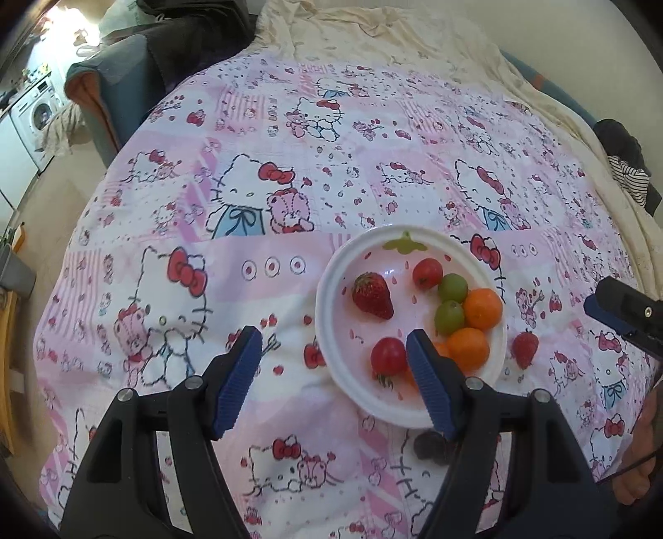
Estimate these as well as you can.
What's the z-distance of the strawberry at <371, 295> from the camera? Measure in millimeters.
214 mm

How far is the white plate at <331, 270> from the strawberry at <371, 295>? Measure in millimeters.
41 mm

In three-dimensional space, how far apart are the spot at pixel <519, 216> and the spot at pixel <211, 168>? Measure in millimeters.
428 mm

Which is the more distant of the spot at pixel <240, 175> and the white plate at <331, 270>?
the spot at pixel <240, 175>

What is the distance between the camera and the spot at pixel <229, 372>? Measure in millimeters.
78 mm

Please compare the spot at pixel <519, 216> and the spot at pixel <301, 240> and say which is nearer to the camera.
the spot at pixel <301, 240>

i need the depth for the spot at pixel <211, 168>
Measure in millimeters.
260 mm

I'd like to know which is nearer the camera: the spot at pixel <144, 143> or the spot at pixel <281, 75>.
the spot at pixel <144, 143>

